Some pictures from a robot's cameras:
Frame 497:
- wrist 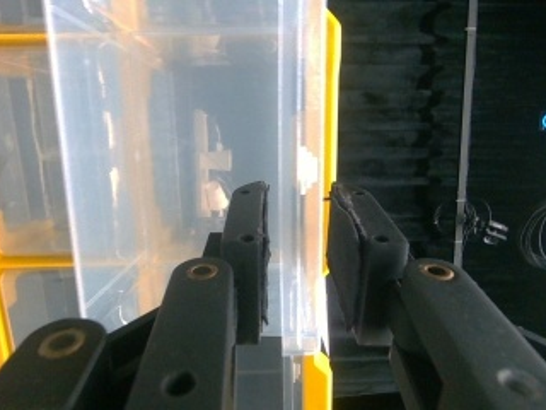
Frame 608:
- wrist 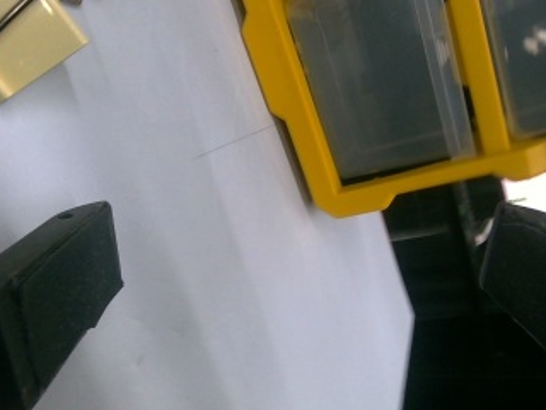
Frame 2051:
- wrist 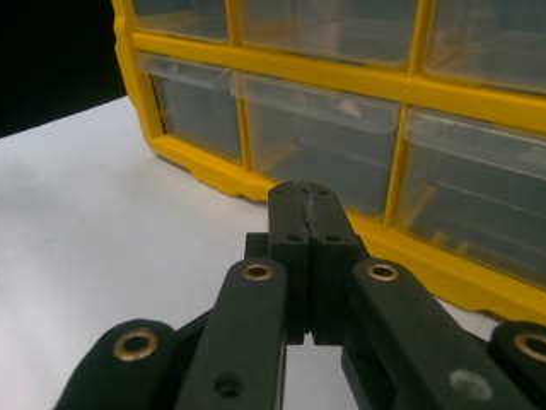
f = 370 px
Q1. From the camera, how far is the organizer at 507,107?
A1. 0.15 metres

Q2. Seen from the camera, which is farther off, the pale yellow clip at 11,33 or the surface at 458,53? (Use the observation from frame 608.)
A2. the surface at 458,53

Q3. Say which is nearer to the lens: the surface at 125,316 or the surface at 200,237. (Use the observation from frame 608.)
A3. the surface at 125,316

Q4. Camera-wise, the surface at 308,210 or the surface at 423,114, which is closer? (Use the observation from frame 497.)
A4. the surface at 308,210

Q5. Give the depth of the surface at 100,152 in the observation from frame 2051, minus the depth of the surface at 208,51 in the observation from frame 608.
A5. 0.21 metres

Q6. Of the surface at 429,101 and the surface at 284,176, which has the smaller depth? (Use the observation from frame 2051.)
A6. the surface at 429,101

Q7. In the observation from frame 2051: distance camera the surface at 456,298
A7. 0.21 metres

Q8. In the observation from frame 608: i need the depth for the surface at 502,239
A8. 0.08 metres

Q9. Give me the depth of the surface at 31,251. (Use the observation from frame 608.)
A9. 0.06 metres

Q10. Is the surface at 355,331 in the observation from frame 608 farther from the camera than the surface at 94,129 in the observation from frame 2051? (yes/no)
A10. no

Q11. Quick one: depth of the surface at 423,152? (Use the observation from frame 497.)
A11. 2.02 metres

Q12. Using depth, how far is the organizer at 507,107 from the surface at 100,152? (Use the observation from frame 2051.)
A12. 0.37 metres

